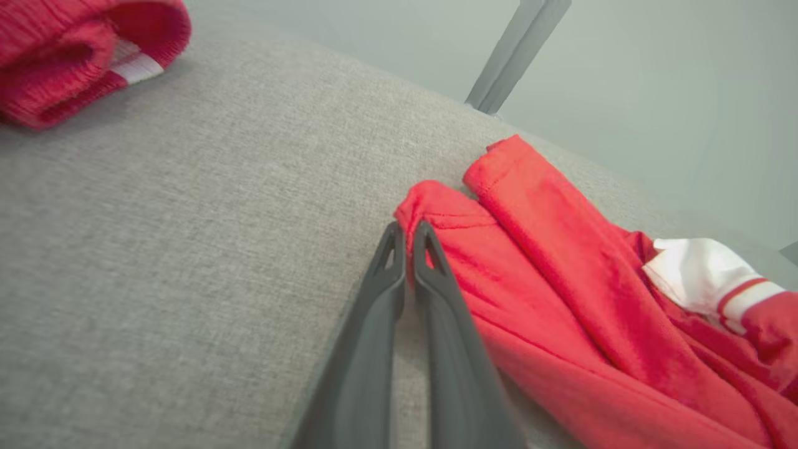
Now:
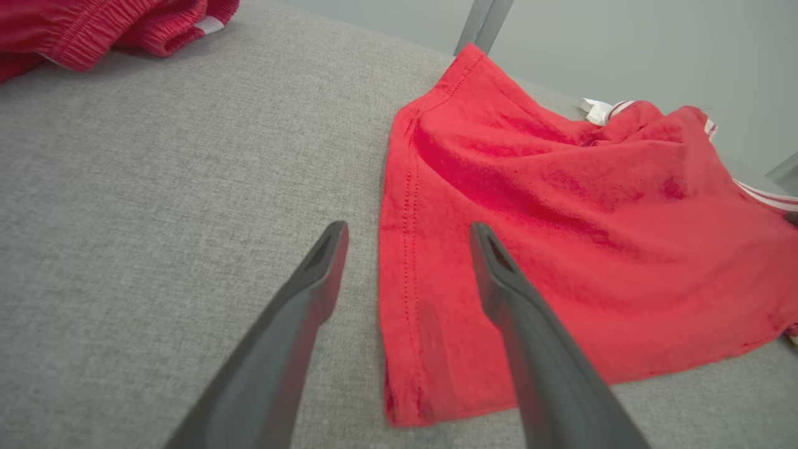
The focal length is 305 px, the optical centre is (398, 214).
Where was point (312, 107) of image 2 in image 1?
[259, 232]
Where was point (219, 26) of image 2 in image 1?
[156, 70]
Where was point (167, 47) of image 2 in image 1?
[45, 117]
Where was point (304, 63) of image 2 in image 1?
[268, 140]
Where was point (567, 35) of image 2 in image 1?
[601, 84]
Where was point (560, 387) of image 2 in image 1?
on the gripper
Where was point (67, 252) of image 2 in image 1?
out of view
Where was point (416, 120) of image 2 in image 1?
hidden
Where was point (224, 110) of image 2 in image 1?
[105, 244]
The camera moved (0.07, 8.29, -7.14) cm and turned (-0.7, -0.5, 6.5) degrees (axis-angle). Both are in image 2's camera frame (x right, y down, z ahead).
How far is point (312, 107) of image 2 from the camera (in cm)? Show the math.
Same point in image 1: (259, 232)
Lens distortion: small
Corrected for the turn = (259, 232) rotated by (0.7, 0.5, -6.5) degrees = (265, 244)
Parallax in y = 244 - 107 = 137 px
Pixels from centre = 244 - 214 = 30 px
Depth = (focal length × move down - pixels from centre × move ahead) / parallax = (305 × 8.29 - 30 × (-7.14)) / 137 = (2528.45 - (-214.2)) / 137 = 2742.65 / 137 = 20.0 cm
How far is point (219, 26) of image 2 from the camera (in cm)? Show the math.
Same point in image 1: (156, 70)
Lens distortion: too large to triangulate
Depth ≈ 23.4 cm
